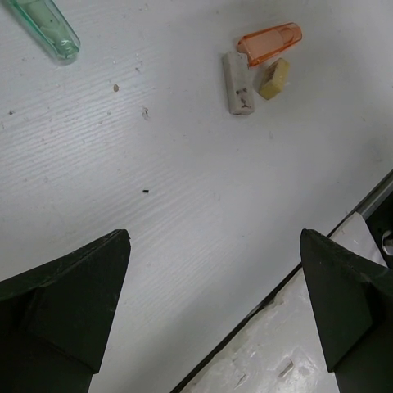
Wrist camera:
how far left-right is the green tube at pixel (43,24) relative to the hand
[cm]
The lateral offset of the green tube at pixel (43,24) from the gripper fingertips is 11.2 cm to the left.
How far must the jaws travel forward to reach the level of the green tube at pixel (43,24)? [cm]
Along the tool axis, the green tube at pixel (43,24) sits beyond the tool tip by 13.8 cm.
